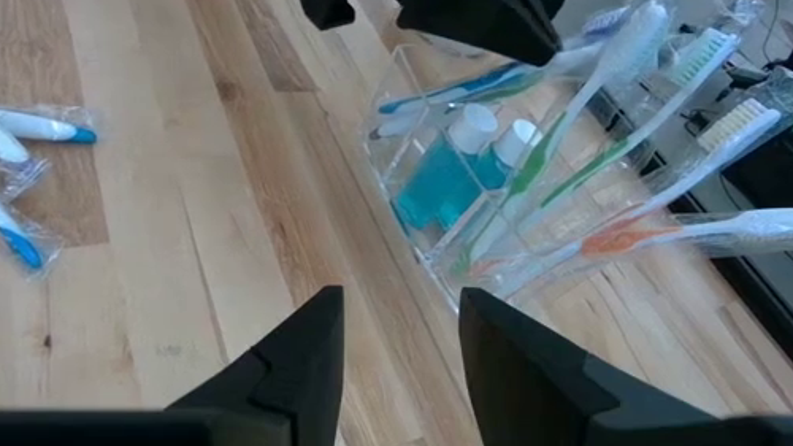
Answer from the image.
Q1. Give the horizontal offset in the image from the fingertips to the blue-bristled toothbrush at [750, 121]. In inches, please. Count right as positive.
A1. 6.8

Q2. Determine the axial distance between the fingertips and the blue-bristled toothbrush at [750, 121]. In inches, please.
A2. 5.6

